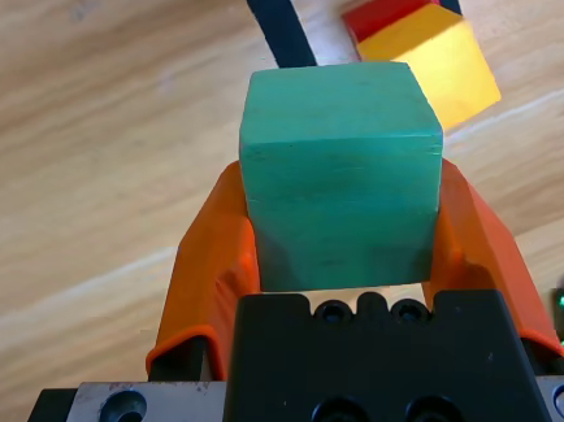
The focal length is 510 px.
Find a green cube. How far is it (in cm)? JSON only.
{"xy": [339, 172], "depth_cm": 10.2}
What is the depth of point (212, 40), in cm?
26.7
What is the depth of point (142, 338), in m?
0.34
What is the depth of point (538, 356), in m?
0.08
